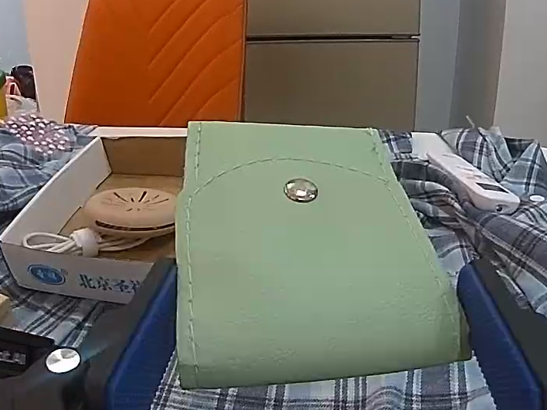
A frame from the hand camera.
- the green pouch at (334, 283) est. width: 6.9cm
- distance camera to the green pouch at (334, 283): 11.6cm
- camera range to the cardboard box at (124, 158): 43.5cm
